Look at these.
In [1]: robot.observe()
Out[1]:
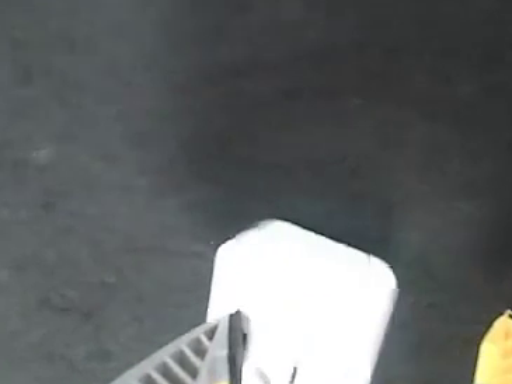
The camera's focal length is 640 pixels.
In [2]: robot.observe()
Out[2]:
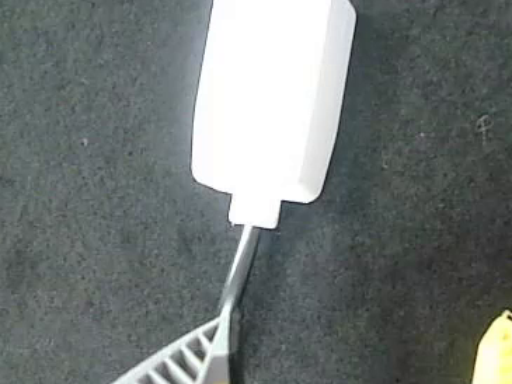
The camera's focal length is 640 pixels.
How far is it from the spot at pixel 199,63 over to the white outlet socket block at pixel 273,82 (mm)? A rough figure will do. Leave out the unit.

38

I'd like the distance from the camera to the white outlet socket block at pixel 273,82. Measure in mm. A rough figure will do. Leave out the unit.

144

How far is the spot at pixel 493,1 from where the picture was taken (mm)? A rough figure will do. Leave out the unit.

146

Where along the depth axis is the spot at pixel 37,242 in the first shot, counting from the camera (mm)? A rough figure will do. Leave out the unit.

129

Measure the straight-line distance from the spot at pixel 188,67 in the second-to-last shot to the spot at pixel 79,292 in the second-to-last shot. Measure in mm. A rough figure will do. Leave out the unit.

53

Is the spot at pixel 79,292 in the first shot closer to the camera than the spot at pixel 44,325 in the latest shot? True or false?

true

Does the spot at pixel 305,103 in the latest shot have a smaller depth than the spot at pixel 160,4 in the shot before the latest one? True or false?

false

